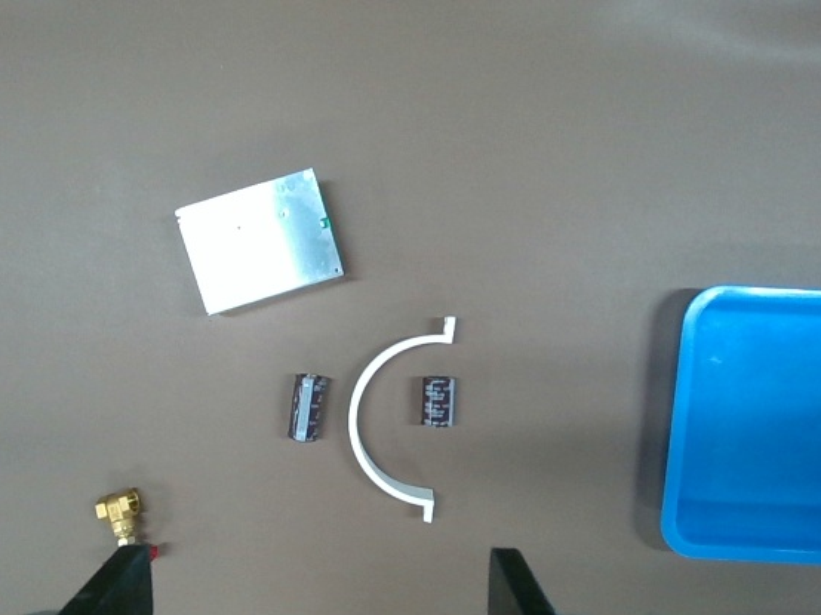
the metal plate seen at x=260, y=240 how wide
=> ~5.1 in
